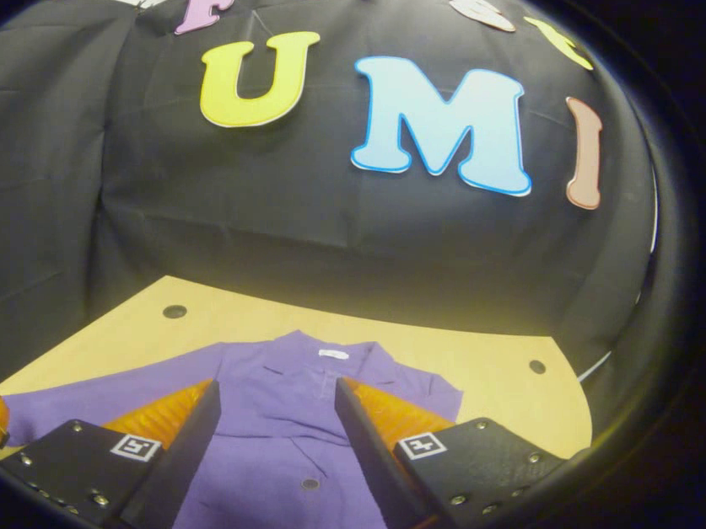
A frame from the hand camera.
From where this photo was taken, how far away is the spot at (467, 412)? 14.8 inches
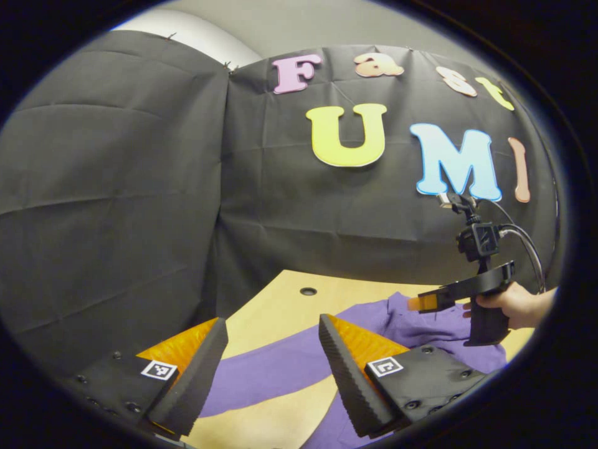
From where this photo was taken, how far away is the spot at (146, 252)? 24.5 inches
